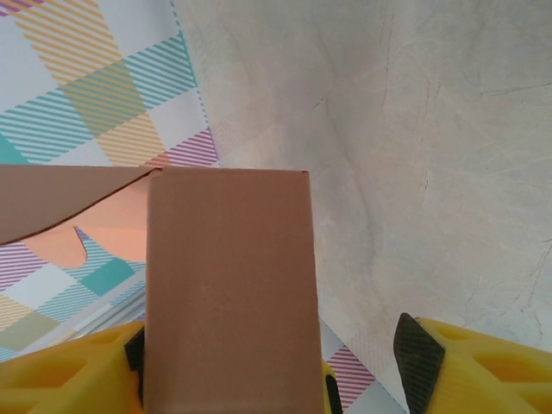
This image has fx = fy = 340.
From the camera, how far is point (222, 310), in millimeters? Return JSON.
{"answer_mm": 82}
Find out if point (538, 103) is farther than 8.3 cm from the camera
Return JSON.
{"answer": true}
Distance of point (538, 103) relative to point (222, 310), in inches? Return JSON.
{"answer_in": 6.7}
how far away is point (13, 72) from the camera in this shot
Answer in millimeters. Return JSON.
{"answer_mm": 385}
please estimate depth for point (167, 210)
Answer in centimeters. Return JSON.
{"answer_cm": 8.4}
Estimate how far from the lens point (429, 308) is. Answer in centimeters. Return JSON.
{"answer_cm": 33.5}
